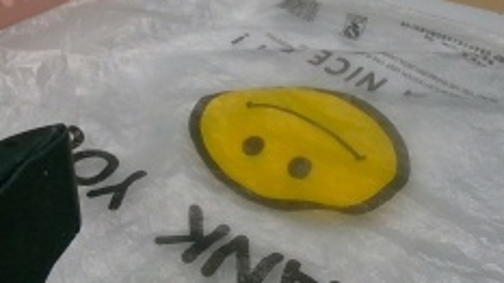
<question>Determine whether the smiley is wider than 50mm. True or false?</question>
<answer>True.</answer>
